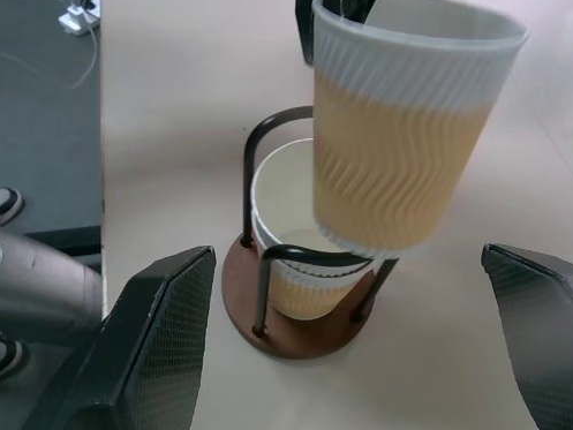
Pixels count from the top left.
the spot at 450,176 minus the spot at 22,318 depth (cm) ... -30
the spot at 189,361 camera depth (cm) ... 8
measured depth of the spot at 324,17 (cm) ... 13
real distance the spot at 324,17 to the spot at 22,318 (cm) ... 45
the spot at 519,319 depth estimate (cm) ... 9
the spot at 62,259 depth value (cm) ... 49
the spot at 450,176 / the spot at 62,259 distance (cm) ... 45
